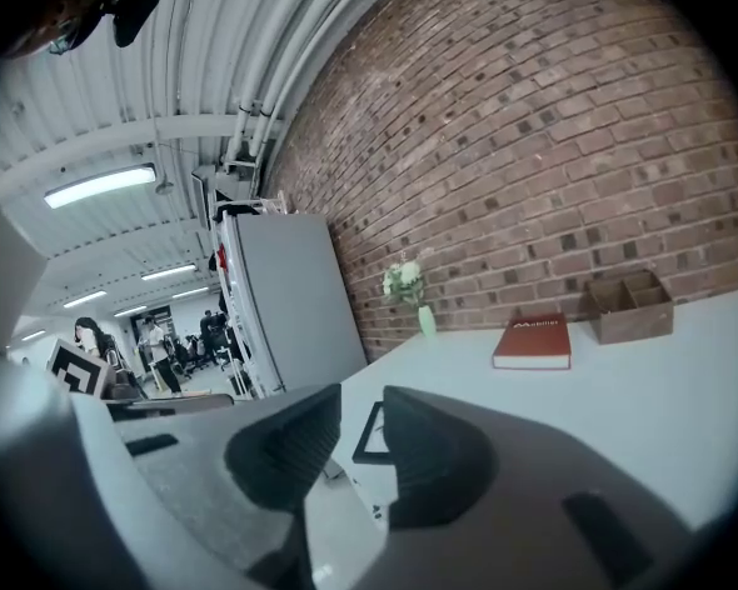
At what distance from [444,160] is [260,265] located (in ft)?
2.77

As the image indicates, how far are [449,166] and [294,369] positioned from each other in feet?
3.35

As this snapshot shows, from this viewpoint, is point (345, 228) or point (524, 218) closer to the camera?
point (524, 218)

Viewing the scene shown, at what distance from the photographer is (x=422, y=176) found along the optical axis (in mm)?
629

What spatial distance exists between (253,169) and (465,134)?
2.08m

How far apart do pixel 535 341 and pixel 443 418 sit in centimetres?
45.1

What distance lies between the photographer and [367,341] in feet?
3.71

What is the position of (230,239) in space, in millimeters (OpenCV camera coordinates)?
(-590, -241, 681)

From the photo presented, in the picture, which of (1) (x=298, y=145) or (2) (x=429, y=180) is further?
(1) (x=298, y=145)

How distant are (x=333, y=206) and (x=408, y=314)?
2.468 ft

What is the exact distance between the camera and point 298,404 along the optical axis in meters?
0.08

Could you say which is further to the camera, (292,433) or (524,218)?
(524,218)

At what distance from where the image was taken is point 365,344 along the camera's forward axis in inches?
45.18

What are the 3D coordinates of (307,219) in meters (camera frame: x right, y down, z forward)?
(-0.334, -0.412, 0.953)

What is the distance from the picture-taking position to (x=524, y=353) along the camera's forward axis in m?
0.33

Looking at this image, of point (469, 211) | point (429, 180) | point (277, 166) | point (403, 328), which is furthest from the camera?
point (277, 166)

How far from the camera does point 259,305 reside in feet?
2.42

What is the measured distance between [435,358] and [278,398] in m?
0.53

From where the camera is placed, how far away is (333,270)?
1013mm

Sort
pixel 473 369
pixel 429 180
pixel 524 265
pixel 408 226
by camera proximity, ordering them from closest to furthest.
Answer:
1. pixel 473 369
2. pixel 524 265
3. pixel 429 180
4. pixel 408 226

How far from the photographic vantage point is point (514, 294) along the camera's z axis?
1.675ft

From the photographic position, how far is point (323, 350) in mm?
901

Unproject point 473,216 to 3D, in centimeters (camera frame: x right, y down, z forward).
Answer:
(34.0, -25.4, 54.7)
